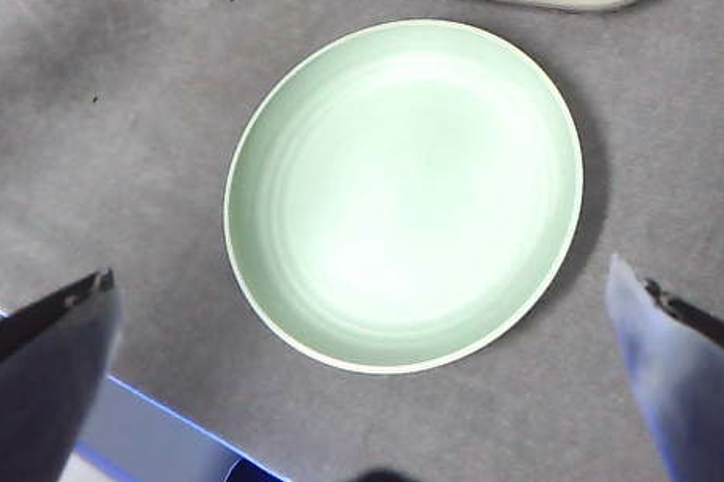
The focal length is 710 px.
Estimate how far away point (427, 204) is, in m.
0.395
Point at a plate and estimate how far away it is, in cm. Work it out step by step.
Position in the image: (407, 184)
Endpoints: (271, 328), (535, 64)
Apparent span = √((535 - 271)² + (328 - 64)²) = 373 px
Actual span ≈ 19.7 cm
Distance = focal length · actual span / apparent span = 710 · 19.7 / 373 = 37.5 cm
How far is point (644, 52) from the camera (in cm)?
39.2
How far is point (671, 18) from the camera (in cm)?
39.5
